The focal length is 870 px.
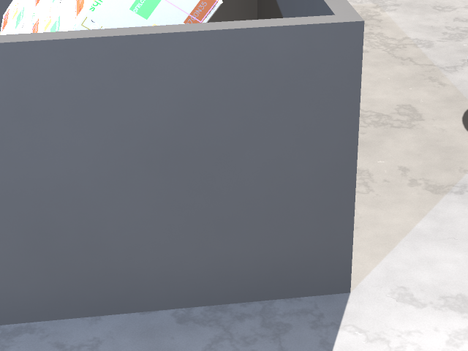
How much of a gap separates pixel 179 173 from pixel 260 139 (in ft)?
0.16

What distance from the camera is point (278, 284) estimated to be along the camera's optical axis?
0.52 metres

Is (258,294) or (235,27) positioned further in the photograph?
(258,294)

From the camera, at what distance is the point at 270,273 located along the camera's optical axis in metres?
0.51

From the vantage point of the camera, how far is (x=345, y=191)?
49.4 cm

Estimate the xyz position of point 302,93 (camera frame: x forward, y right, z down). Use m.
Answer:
(0.462, 0.036, -0.044)

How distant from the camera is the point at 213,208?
0.49 metres

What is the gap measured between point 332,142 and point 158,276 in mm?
127

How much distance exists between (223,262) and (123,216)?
66 mm

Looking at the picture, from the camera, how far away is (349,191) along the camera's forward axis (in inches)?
19.45

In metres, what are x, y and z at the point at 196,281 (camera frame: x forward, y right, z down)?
(0.509, -0.022, 0.062)

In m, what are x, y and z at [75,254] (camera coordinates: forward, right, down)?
(0.490, -0.089, 0.045)

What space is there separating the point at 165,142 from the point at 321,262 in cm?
12.2

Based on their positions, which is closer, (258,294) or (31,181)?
(31,181)

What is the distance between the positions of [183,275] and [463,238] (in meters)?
0.20

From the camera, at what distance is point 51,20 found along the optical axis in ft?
1.71

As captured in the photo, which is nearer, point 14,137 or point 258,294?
point 14,137

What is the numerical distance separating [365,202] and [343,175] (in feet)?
0.46

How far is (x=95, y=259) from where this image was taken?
494 millimetres

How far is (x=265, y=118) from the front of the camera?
1.530 feet

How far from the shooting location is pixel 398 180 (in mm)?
651
